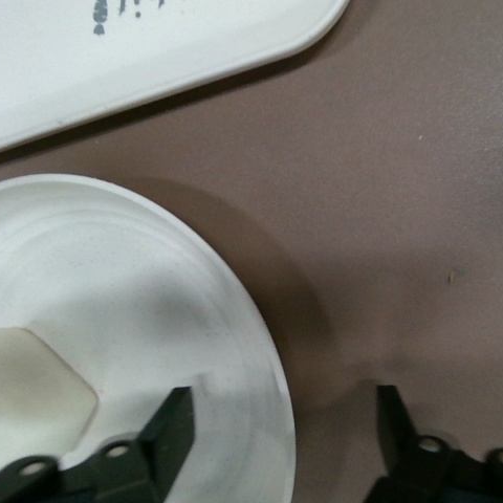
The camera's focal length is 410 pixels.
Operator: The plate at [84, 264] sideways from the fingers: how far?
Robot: left 9.1 centimeters
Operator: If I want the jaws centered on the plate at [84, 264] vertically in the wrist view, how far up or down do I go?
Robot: up 5.2 centimeters
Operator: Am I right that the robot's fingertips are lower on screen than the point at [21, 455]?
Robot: no
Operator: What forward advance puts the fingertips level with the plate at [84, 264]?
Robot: 2.4 centimeters
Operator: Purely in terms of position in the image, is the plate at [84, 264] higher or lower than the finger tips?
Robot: higher
